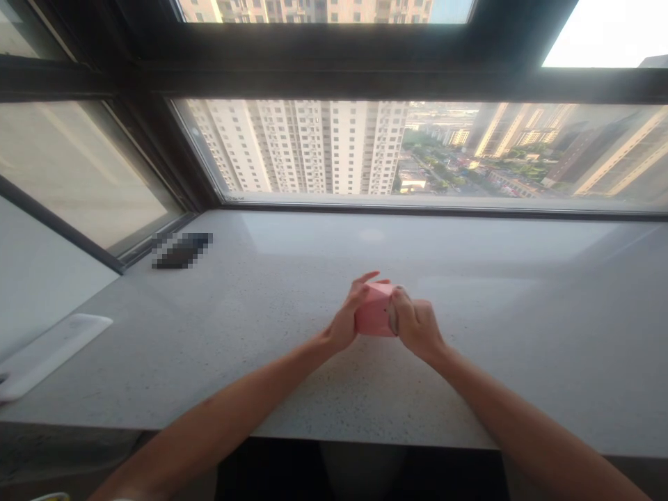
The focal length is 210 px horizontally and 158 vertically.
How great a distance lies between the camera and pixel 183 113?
594 mm

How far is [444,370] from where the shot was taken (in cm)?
28.5

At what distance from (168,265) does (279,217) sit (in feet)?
1.20

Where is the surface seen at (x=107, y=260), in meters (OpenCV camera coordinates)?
(-0.520, 0.029, 0.522)

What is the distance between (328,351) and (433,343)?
5.80 inches

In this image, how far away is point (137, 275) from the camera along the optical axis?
555 millimetres

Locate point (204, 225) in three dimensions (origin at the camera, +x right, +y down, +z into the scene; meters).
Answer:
(-0.423, -0.109, 0.725)

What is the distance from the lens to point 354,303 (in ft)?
1.01

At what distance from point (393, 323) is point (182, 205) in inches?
32.74

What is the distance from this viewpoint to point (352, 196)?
804 millimetres

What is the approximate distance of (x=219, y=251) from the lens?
0.62 m

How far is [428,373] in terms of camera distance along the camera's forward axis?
340 mm

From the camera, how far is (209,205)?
0.80 metres

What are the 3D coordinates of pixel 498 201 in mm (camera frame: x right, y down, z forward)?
(645, -255, 804)

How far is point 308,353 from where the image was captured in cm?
30.2
